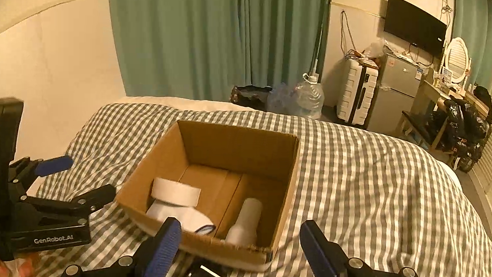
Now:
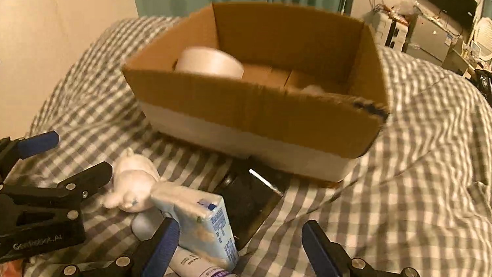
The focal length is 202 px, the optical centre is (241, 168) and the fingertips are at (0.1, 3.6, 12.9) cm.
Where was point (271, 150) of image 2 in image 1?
[213, 257]
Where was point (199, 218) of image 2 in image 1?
out of view
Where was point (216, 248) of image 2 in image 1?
out of view
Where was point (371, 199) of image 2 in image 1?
out of view
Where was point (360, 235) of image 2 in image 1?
out of view
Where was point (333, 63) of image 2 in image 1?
[274, 168]
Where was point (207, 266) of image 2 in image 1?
out of view
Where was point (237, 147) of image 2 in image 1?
[194, 252]
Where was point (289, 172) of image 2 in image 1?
[230, 266]
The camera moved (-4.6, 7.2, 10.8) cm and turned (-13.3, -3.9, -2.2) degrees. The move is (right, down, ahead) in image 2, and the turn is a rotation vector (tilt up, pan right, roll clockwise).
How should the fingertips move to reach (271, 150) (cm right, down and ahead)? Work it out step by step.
In image 1: (213, 257)
Lens distortion: too large to triangulate
Depth by eye ≈ 16.2 cm
Right of the camera = (x − centre x) × depth ÷ focal length = (271 − 241) × 16.2 ÷ 202 = 2.4 cm
Down from the camera = (y − centre y) × depth ÷ focal length = (150 − 168) × 16.2 ÷ 202 = -1.4 cm
Offset = (right, down, depth) − fingertips = (2.4, -1.4, 16.2) − (0.1, 3.6, 12.9) = (2.3, -5.0, 3.3) cm
Would the fingertips close on that exact spot? no
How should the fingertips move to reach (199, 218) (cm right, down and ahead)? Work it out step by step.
In image 1: out of view, so can't triangulate
Depth by eye ≈ 11.1 cm
Right of the camera = (x − centre x) × depth ÷ focal length = (199 − 241) × 11.1 ÷ 202 = -2.3 cm
Down from the camera = (y − centre y) × depth ÷ focal length = (218 − 168) × 11.1 ÷ 202 = 2.7 cm
Offset = (right, down, depth) − fingertips = (-2.3, 2.7, 11.1) − (0.1, 3.6, 12.9) = (-2.4, -0.9, -1.8) cm
Would the fingertips close on that exact spot? maybe
